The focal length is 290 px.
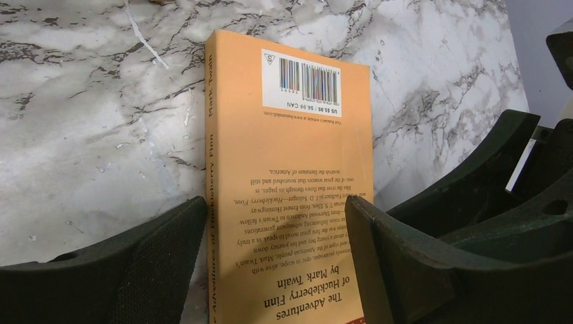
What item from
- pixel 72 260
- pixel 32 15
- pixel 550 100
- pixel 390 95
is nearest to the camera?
pixel 72 260

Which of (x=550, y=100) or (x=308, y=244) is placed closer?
(x=308, y=244)

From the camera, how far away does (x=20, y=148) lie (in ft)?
0.369

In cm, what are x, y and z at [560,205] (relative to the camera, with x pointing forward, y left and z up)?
(12.9, -12.1, -1.8)

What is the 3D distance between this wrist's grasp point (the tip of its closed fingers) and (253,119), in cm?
4.4

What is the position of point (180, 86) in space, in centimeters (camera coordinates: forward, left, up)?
(15.1, 5.7, 4.1)

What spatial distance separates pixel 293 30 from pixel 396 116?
4.89 inches

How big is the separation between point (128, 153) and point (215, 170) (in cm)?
4.0

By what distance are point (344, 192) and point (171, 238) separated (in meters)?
0.113

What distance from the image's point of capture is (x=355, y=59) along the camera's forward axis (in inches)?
9.29

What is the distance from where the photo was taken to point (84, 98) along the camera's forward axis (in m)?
0.126

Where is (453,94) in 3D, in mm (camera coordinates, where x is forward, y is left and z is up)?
(335, -190, 82)

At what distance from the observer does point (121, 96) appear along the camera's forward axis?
0.135 metres

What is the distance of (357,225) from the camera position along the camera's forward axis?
0.128 m

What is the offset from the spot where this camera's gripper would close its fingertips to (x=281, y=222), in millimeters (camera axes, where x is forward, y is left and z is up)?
(8, -3, -12)

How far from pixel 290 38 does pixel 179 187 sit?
0.404 feet

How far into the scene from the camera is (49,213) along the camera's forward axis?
11.6 centimetres

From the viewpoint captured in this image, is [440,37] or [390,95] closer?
[390,95]

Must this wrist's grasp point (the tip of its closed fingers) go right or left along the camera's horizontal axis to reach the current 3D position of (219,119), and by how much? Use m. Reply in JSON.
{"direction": "left", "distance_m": 0.027}

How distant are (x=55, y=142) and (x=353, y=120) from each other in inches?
6.23

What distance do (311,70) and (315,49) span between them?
1.68 inches

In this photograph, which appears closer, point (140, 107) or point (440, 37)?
point (140, 107)

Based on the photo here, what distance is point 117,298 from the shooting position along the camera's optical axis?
7.1 centimetres

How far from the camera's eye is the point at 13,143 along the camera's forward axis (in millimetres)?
112

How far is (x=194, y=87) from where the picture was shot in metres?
0.155

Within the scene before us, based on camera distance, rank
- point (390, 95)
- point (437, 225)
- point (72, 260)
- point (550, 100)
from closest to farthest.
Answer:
point (72, 260) → point (437, 225) → point (390, 95) → point (550, 100)

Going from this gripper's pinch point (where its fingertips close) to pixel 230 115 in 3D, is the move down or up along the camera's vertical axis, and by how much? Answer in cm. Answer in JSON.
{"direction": "up", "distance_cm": 4.3}
